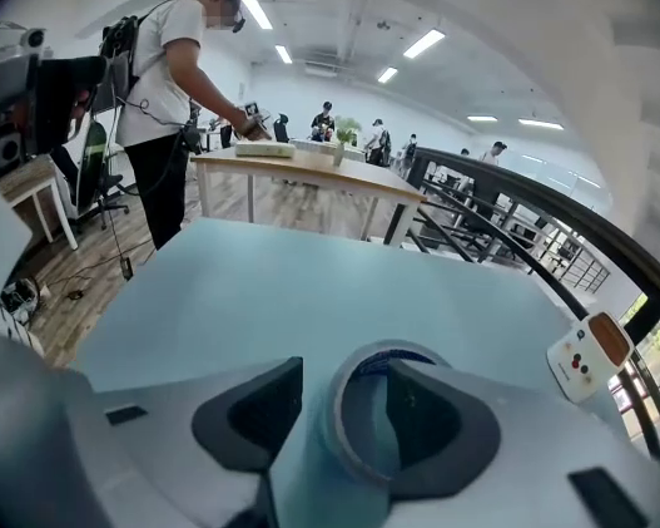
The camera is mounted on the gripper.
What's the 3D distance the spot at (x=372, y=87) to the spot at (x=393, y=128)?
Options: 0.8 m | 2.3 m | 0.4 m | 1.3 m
1.3 m
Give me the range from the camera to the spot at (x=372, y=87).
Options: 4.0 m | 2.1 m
4.0 m
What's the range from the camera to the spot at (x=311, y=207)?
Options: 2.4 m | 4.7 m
2.4 m
